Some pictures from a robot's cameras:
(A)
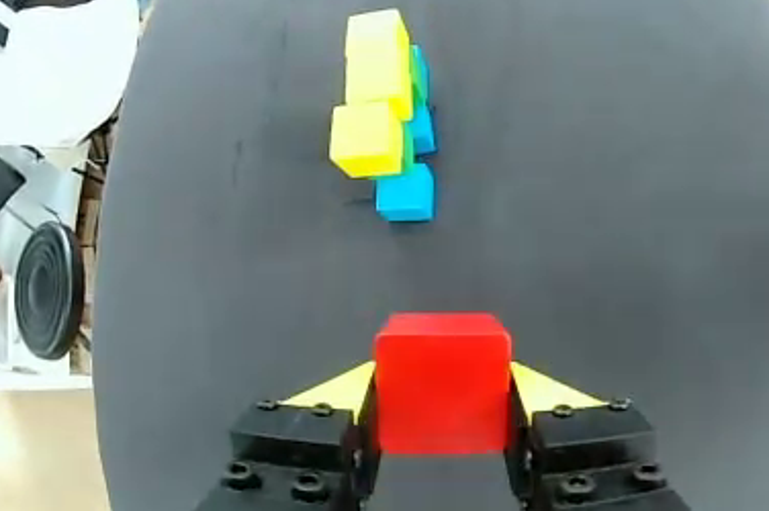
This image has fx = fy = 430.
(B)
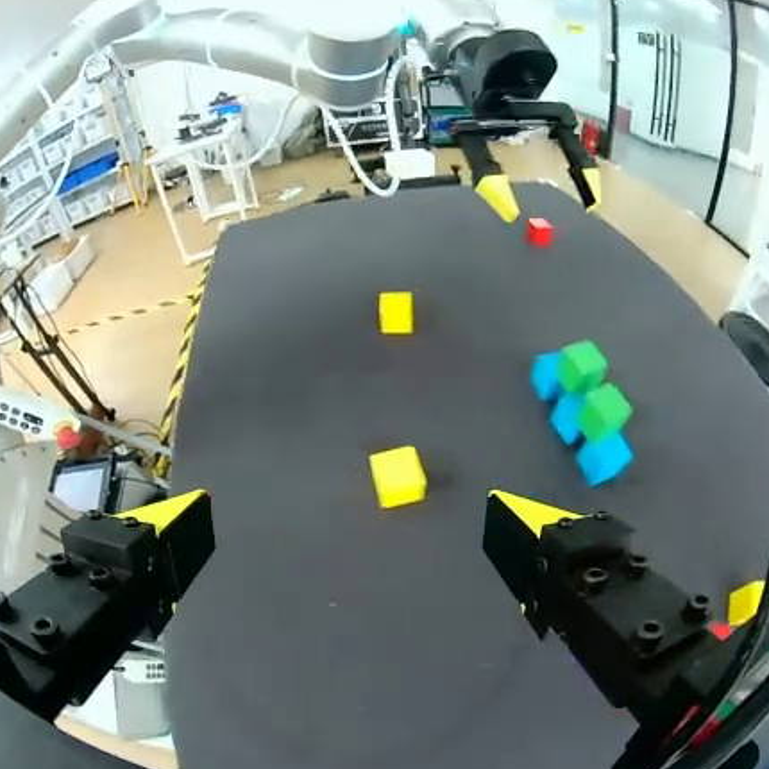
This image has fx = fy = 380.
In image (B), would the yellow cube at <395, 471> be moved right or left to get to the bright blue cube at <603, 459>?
Right
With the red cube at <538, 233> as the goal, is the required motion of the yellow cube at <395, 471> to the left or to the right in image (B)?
Right
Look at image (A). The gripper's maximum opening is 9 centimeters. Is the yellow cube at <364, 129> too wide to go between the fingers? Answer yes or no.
No
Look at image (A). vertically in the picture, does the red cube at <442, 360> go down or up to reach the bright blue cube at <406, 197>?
Up
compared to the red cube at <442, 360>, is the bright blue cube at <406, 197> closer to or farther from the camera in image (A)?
Farther
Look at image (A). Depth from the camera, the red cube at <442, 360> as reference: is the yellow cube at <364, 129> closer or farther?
Farther
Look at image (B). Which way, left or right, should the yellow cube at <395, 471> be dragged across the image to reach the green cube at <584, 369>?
Right
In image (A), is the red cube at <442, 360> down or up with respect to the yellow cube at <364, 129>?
Down
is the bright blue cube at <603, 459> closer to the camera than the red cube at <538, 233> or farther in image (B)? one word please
Closer
